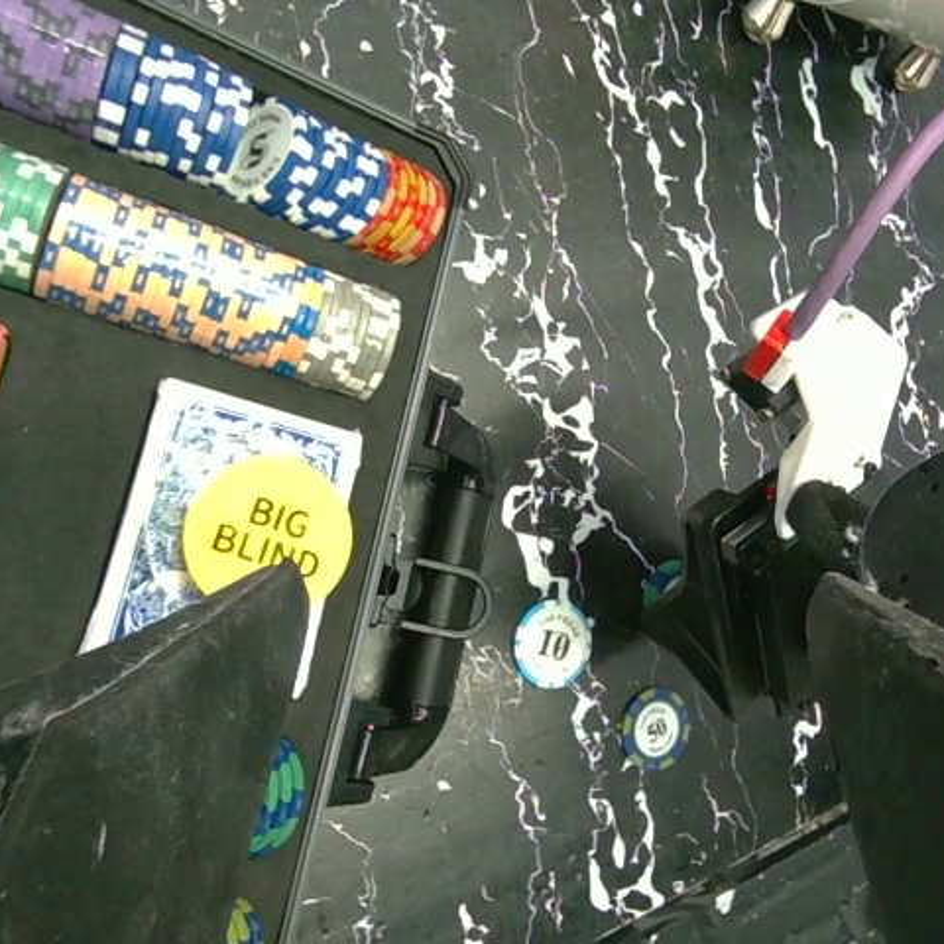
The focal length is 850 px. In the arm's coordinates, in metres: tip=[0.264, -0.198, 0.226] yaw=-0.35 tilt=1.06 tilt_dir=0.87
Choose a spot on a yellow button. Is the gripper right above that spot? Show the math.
Yellow button: pixel (268, 516)
Where the gripper would land: (323, 565)
Error right in the picture ≈ -0.017 m
Error up in the picture ≈ 0.015 m
Picture right, in the arm's axes = (cos(yaw), sin(yaw)) = (cos(-0.35), sin(-0.35)) = (0.939, -0.343)
Picture up, in the arm's axes = (-sin(yaw), cos(yaw)) = (0.343, 0.939)
Move = error right · picture right + error up · picture up = -0.017 · (0.939, -0.343) + 0.015 · (0.343, 0.939) = (-0.011, 0.020) m
New position = tip + move = (0.264, -0.198) + (-0.011, 0.020) = (0.253, -0.178) m
Distance to move = √((-0.011)² + 0.020²) = 0.023 m
Lined up (within 0.02 m)? 0.023 ≥ 0.02, so no
